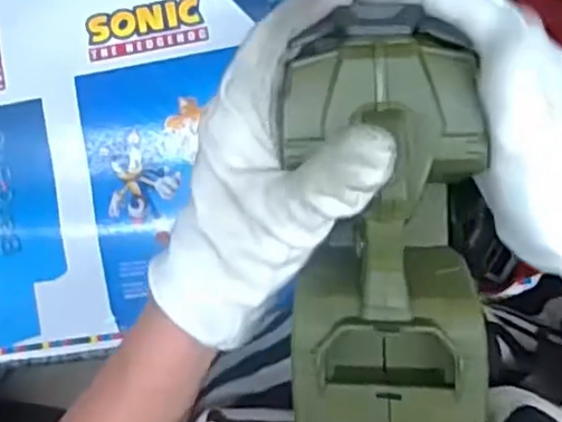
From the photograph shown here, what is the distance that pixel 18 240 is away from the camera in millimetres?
564

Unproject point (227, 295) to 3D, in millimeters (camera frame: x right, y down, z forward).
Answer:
(-24, 36, 321)

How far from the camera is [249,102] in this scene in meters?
0.30

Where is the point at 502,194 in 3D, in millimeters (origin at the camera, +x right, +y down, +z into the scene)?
(87, -7, 296)

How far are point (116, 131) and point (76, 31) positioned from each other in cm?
8.7

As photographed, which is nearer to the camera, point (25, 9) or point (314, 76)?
point (314, 76)

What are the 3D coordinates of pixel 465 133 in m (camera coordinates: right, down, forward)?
(0.071, -0.031, 0.286)

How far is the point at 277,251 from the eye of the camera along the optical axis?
11.91 inches

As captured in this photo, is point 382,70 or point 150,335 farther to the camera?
point 150,335

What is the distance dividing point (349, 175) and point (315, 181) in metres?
0.02

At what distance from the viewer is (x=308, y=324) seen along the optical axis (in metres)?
0.31

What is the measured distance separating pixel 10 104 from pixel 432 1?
389 millimetres

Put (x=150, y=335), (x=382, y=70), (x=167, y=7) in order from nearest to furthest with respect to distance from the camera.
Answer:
1. (x=382, y=70)
2. (x=150, y=335)
3. (x=167, y=7)

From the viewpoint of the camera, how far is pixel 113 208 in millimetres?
561

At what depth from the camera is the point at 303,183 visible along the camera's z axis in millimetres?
278

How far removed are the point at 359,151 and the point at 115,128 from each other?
33.9cm

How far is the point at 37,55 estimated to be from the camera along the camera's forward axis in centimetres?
55.2

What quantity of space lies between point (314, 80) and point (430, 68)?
4.5 centimetres

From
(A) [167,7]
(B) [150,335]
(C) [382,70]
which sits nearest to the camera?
(C) [382,70]

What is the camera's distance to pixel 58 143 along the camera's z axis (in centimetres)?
55.7

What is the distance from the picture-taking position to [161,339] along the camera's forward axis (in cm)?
33.3
